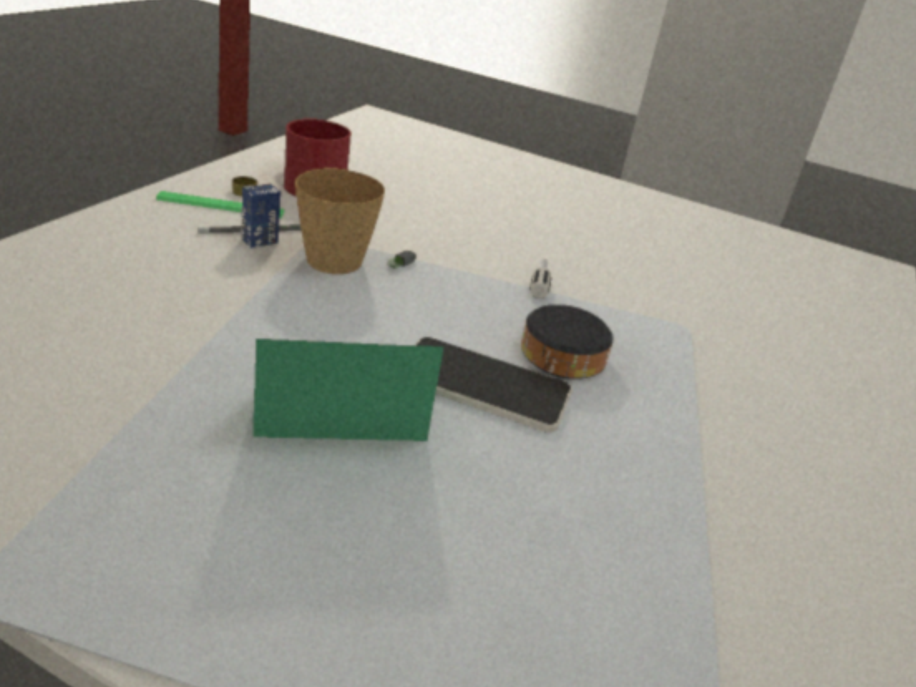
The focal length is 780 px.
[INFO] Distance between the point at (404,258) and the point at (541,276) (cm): 15
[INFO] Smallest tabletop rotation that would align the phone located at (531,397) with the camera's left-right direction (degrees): 20
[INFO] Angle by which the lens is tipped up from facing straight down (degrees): 57
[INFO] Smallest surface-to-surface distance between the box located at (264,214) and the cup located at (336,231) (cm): 3
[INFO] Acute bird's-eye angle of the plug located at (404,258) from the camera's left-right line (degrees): 53
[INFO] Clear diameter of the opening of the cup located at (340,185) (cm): 9
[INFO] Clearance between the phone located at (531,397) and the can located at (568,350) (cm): 1
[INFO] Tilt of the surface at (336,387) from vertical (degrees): 0
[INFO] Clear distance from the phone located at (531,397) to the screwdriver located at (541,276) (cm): 14
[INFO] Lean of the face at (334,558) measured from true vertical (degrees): 90
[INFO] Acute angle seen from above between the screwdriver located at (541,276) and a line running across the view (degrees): 80
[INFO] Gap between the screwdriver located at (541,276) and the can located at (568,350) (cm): 6
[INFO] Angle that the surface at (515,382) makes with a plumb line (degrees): 90
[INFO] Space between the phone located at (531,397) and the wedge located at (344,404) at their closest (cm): 1
